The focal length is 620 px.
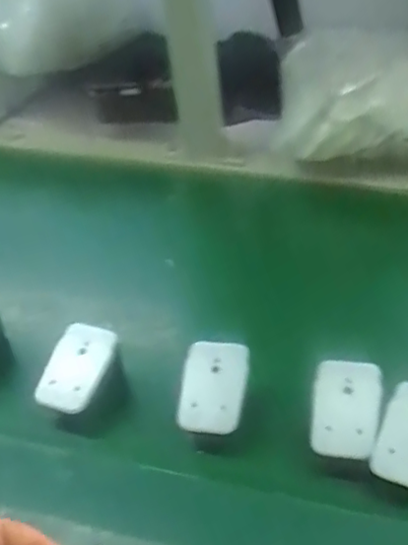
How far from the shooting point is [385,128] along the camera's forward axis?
616 mm

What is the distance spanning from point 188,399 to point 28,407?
4.77 inches

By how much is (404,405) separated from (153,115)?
1.615 feet

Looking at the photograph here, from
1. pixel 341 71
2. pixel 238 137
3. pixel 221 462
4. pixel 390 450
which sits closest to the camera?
pixel 390 450

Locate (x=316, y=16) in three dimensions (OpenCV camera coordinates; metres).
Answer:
(0.140, -0.303, 0.798)

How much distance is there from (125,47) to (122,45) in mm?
14

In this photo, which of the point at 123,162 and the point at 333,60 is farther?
the point at 123,162

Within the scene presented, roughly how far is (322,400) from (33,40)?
0.520 m

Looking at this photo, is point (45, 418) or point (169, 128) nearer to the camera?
point (45, 418)

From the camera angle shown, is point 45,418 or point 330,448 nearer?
point 330,448

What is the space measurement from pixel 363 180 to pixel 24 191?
16.80 inches

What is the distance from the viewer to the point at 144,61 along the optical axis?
31.73 inches

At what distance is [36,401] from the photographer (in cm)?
44.9

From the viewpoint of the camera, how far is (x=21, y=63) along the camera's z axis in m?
0.745

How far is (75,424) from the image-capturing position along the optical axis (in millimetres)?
457

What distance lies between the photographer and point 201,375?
0.426m

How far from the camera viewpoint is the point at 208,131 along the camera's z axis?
0.739 m

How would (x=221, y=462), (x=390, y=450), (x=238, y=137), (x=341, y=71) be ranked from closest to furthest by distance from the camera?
(x=390, y=450), (x=221, y=462), (x=341, y=71), (x=238, y=137)

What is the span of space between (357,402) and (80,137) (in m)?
0.490

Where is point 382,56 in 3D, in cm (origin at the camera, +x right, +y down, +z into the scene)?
(17.4, -20.3, 61.9)

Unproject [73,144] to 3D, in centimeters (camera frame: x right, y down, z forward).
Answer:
(-14.4, -13.9, 75.5)

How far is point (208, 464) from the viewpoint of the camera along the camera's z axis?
0.418m

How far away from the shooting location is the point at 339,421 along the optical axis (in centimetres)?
39.1
